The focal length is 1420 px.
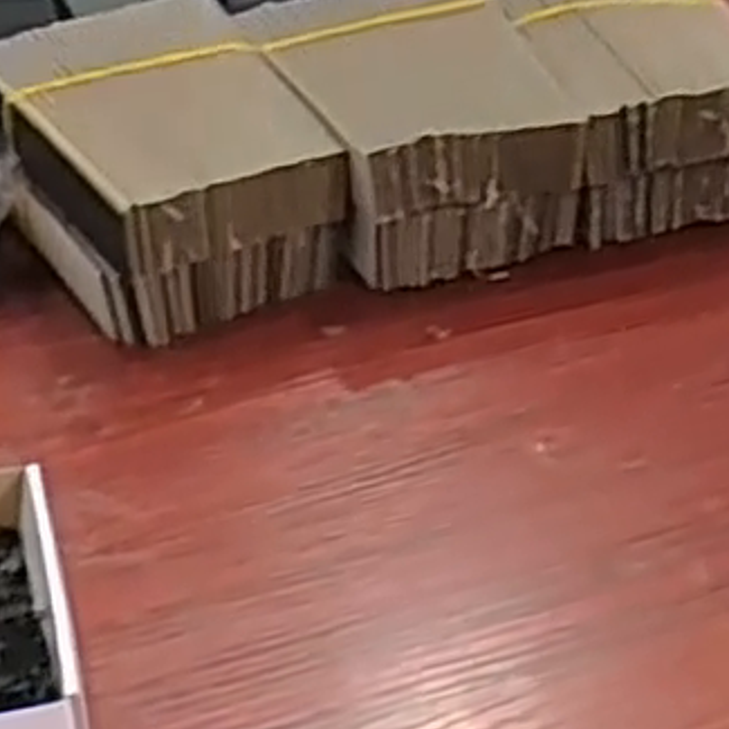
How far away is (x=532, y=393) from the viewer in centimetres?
50.1

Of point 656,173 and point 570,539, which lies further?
point 656,173

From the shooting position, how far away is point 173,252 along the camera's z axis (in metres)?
0.51

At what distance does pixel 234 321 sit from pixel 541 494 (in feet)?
0.49

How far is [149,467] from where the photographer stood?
0.47 meters

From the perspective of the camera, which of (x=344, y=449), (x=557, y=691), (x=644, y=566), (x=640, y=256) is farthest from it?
(x=640, y=256)

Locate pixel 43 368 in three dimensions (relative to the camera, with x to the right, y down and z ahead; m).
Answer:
(-0.116, 0.002, 0.517)

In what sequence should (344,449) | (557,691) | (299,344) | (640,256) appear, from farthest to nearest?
(640,256) > (299,344) > (344,449) > (557,691)

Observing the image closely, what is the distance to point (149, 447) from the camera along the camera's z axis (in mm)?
478

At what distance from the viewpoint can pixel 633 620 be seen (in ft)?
1.34

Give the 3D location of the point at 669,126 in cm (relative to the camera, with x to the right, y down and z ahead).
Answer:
(11.9, -9.3, 55.0)

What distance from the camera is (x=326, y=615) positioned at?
41.4cm

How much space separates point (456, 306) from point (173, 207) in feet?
0.40

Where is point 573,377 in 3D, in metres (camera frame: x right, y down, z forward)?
(0.075, 0.005, 0.509)

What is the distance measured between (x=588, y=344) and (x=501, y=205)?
2.59 inches

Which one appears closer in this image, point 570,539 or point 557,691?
point 557,691

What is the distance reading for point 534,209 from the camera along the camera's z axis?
555 mm

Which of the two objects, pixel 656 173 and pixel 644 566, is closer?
pixel 644 566

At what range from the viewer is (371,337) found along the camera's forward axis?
0.53 m

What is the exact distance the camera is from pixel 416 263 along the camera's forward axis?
1.809ft

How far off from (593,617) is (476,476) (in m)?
0.07

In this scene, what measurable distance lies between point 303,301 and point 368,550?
147 mm

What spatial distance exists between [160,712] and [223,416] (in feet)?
0.43
